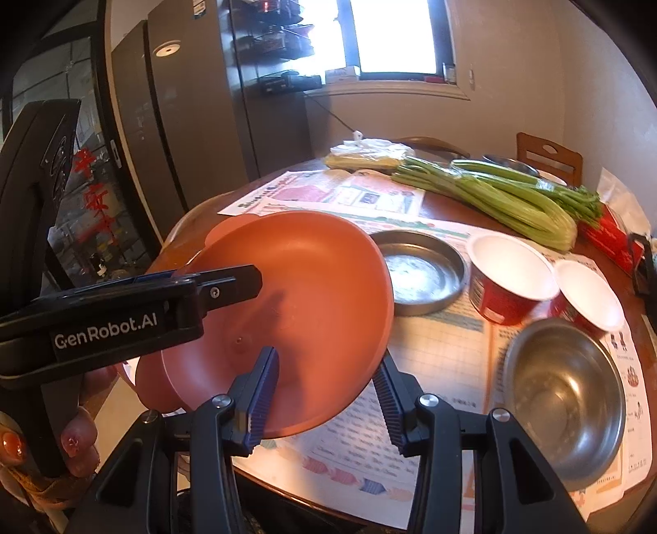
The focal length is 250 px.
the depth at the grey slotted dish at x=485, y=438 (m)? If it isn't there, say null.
null
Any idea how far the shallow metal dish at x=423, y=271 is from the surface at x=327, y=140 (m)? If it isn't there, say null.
approximately 1.350 m
